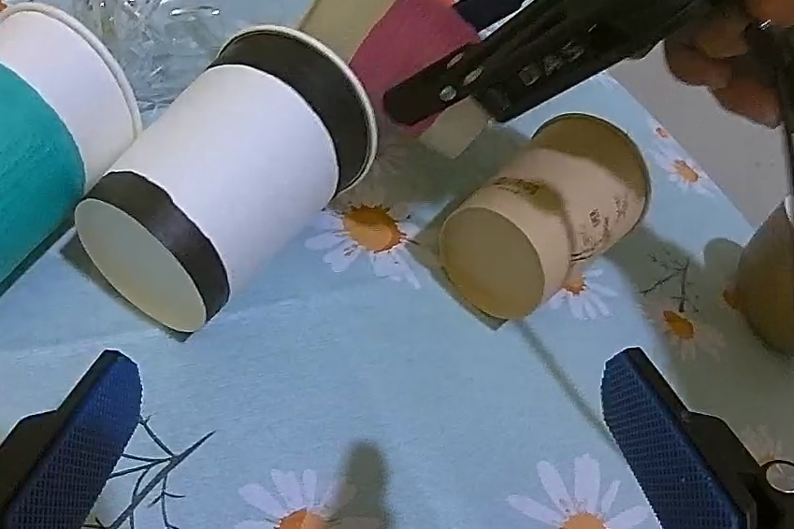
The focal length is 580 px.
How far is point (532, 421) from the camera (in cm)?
20.5
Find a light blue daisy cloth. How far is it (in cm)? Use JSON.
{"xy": [372, 505], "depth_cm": 16.2}
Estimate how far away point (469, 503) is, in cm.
17.2
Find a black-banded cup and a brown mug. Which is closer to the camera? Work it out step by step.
Black-banded cup: pixel (223, 196), depth ≈ 16.0 cm
Brown mug: pixel (774, 287), depth ≈ 28.4 cm
Compare the depths: 16.0 < 28.4
Closer: black-banded cup
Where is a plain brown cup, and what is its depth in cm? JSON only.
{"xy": [541, 214], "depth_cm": 21.2}
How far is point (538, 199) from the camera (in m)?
0.22
